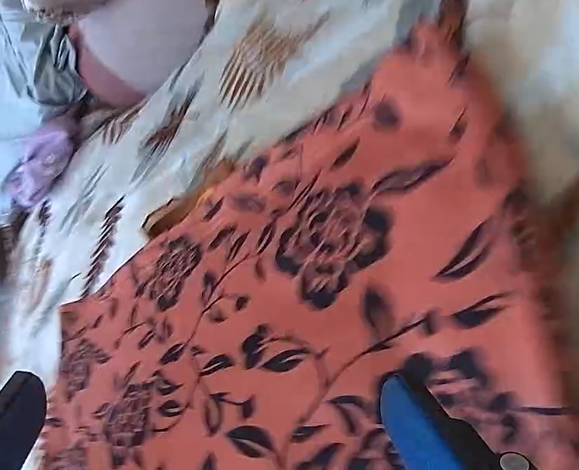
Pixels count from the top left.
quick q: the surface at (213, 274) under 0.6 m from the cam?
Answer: yes
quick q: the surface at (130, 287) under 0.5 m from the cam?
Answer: yes
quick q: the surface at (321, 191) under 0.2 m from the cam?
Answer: no
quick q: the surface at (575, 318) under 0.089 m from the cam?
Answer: no
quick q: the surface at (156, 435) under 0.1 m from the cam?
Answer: no
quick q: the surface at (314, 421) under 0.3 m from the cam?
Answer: yes
